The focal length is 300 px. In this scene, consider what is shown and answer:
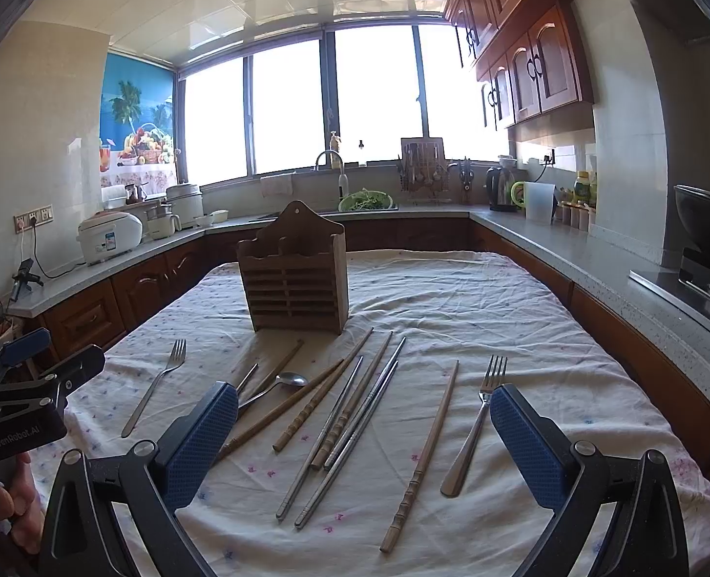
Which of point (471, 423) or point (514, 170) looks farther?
point (514, 170)

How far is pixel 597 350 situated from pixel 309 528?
38.6 centimetres

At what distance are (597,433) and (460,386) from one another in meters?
0.16

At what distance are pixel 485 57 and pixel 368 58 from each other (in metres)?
0.95

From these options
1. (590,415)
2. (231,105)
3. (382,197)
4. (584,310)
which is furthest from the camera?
(231,105)

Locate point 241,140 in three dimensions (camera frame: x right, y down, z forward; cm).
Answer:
(-90.8, -118.0, 207.0)

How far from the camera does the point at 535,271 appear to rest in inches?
26.04

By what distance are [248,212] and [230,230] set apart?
22.50 inches

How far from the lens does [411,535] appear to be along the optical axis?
0.15 metres

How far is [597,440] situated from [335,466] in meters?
0.23

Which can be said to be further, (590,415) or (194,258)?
(194,258)

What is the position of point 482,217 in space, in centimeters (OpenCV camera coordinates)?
(53.3, -30.2, 115.9)

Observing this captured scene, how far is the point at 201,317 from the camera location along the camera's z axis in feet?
1.66

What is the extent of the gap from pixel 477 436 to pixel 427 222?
1282 millimetres

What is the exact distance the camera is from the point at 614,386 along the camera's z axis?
23.0 cm

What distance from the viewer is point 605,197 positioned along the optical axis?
67.4cm

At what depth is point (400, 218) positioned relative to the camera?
4.638 feet

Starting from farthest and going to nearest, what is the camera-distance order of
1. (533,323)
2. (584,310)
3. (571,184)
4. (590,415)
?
(571,184), (584,310), (533,323), (590,415)

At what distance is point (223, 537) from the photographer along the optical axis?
140 mm

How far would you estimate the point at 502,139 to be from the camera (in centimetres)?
180.3

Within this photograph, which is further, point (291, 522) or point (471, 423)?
point (471, 423)

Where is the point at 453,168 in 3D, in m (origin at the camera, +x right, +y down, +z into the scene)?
(0.590, -0.724, 1.643)

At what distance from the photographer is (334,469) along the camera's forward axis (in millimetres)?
206
